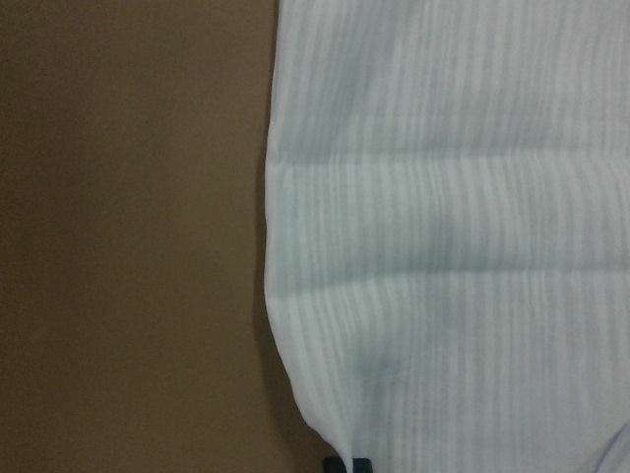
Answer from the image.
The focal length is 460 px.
Operator: I'd like the distance from the camera to the spot at [269, 381]. In centimeters, please.
Robot: 16.4cm from the camera.
Operator: Would you say the spot at [227, 257] lies more than 9cm from where the camera is? True or false?
Robot: true
Operator: Quick one: depth of the spot at [492, 195], in centimeters?
Robot: It's 15.8cm away.
Operator: Distance of the spot at [33, 180] from the lens, in centimeters?
Robot: Somewhere near 16.3cm.
Operator: Estimate the distance between the camera and the spot at [227, 351]. In centimeters, please.
Robot: About 16.4cm.
Operator: How far is the spot at [33, 180] from the spot at [227, 257], in centimeters?
Robot: It comes to 7.5cm.
Operator: Could you work out the distance between the spot at [238, 147] and the spot at [269, 381], in centimeters?
Robot: That's roughly 8.4cm.
Operator: Say the depth of the spot at [238, 147]. In centimeters, please.
Robot: 16.1cm.
